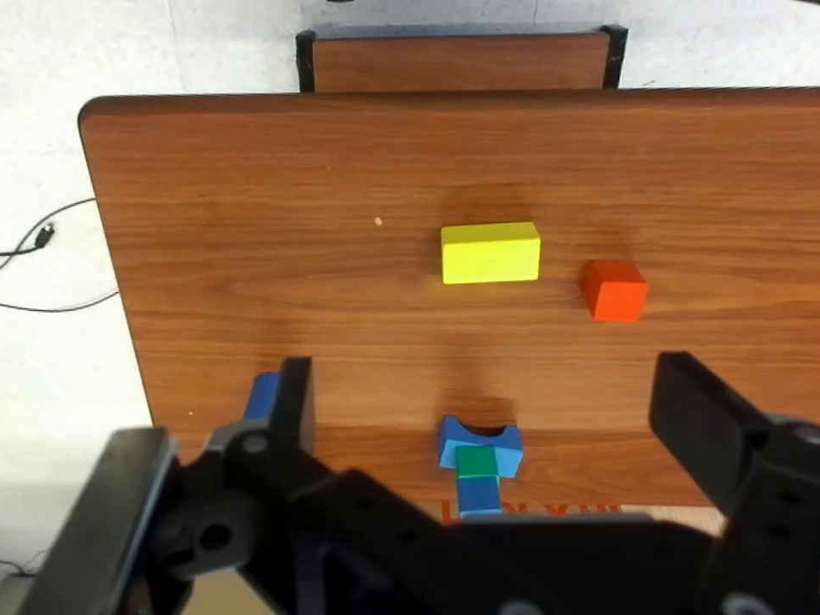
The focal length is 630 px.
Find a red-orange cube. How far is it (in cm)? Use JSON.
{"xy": [616, 291], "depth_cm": 40.3}
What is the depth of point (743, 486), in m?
0.095
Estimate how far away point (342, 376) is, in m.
0.487
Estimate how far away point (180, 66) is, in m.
1.117
